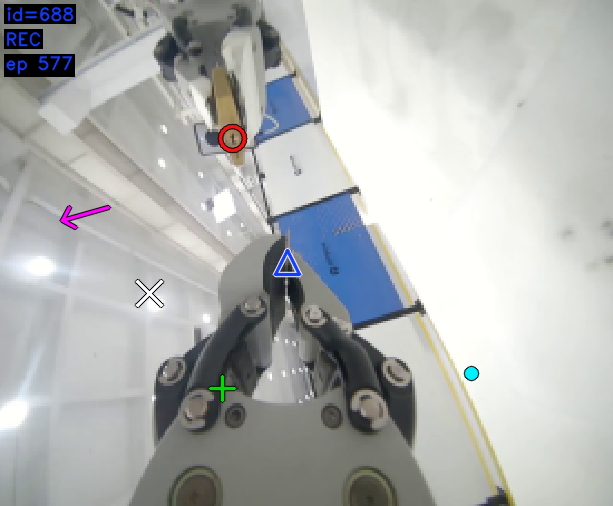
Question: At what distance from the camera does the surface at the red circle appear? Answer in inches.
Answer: 5.3 inches

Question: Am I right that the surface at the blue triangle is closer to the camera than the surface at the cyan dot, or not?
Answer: yes

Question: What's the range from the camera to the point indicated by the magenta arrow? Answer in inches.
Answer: 121.3 inches

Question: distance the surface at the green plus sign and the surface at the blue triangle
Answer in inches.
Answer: 2.6 inches

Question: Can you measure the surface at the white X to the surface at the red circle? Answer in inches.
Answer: 179.7 inches

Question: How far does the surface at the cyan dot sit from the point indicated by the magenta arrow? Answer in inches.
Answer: 178.3 inches

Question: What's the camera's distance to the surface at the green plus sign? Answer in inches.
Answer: 2.6 inches

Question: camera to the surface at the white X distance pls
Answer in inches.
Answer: 155.0 inches

